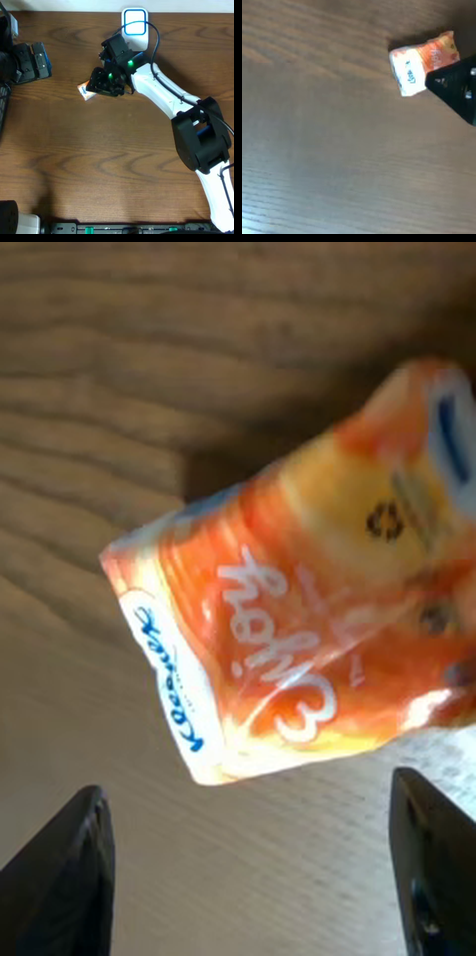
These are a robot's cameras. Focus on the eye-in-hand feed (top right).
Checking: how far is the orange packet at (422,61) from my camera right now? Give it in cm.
Roughly 39 centimetres.
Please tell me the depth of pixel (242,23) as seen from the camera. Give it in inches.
Roughly 16 inches.
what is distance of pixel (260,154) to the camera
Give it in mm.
Roughly 405 millimetres.
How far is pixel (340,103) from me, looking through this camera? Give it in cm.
Roughly 42 centimetres.
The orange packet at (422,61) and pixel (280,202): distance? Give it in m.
Roughly 0.22 metres.
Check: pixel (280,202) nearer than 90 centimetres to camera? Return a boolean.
True
